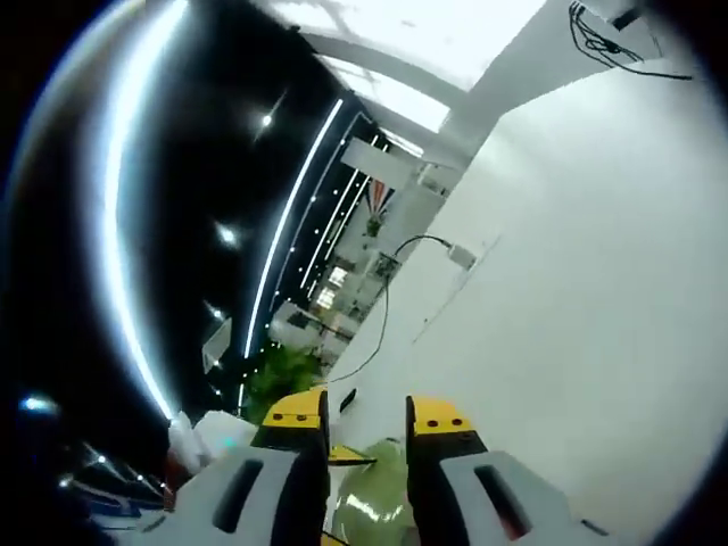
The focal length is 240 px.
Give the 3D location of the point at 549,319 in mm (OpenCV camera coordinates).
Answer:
(172, 39, 197)

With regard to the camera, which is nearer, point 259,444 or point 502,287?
point 259,444

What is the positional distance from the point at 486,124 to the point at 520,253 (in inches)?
87.02

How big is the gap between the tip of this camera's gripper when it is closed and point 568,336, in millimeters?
164

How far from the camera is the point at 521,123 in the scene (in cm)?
48.8

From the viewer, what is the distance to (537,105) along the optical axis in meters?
0.416

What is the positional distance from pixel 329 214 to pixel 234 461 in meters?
5.920

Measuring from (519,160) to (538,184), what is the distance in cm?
15.9

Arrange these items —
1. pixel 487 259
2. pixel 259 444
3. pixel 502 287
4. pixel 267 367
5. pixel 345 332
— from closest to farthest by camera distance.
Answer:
pixel 259 444 → pixel 502 287 → pixel 487 259 → pixel 267 367 → pixel 345 332

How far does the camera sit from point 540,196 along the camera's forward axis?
11.84 inches

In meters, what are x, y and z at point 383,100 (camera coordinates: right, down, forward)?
(0.080, -2.868, 3.059)

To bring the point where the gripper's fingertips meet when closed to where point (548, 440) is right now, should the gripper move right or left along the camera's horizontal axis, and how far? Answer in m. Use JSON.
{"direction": "right", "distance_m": 0.123}

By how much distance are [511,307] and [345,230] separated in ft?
18.223

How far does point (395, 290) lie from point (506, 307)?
28.02 inches

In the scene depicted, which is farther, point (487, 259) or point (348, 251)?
point (348, 251)

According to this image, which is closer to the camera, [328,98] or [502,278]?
[502,278]

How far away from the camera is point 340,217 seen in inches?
219.83

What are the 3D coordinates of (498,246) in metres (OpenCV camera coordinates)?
(0.204, -0.059, 0.372)

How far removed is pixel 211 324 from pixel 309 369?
13.000 feet

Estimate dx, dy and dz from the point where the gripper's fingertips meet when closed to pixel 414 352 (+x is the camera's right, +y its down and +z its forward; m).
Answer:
(0.063, 0.092, 0.352)

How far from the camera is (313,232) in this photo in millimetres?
5688

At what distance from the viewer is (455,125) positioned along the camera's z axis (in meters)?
2.318

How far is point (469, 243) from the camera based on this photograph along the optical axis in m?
0.500

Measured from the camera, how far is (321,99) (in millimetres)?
2931

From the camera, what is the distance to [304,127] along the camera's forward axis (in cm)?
309.7

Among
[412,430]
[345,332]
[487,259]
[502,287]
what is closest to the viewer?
[412,430]

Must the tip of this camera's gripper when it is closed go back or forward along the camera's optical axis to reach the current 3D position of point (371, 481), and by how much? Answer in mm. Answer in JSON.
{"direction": "forward", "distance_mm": 72}
